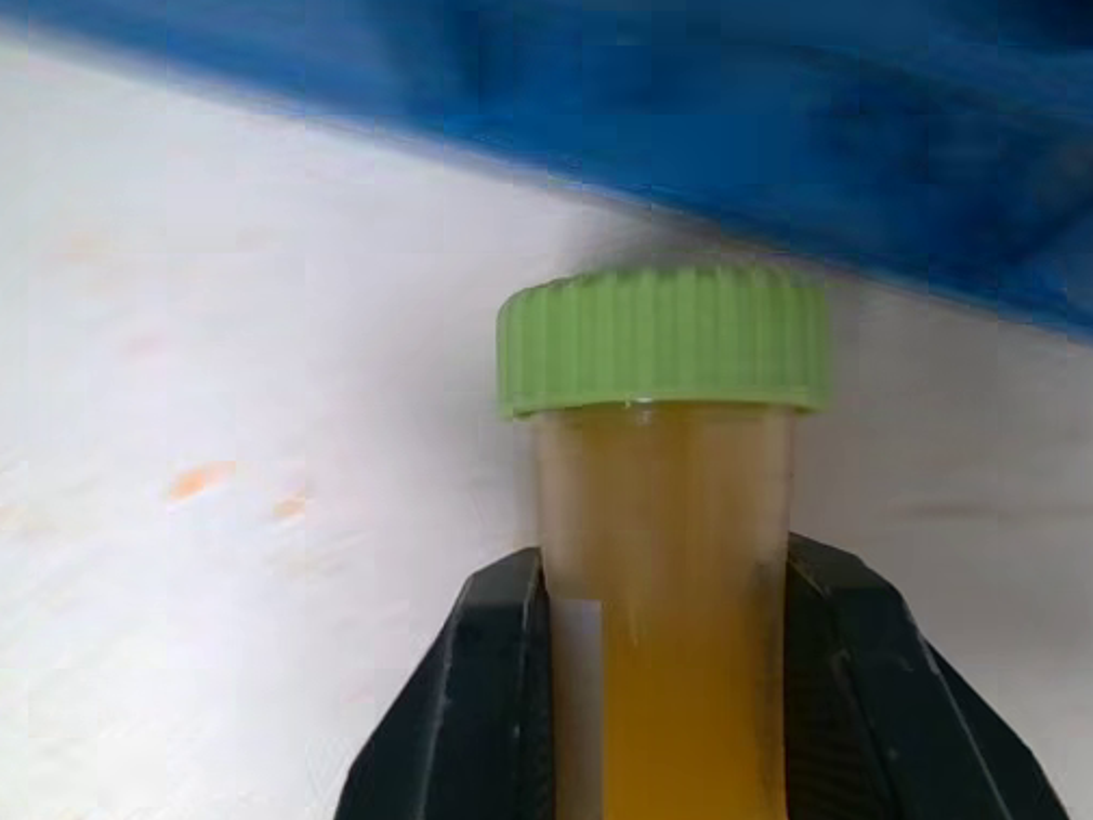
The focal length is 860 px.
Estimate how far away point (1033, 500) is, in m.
0.107
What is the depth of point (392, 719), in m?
0.068
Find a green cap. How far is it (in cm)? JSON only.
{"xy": [685, 334], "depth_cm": 7.5}
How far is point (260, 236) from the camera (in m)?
0.117
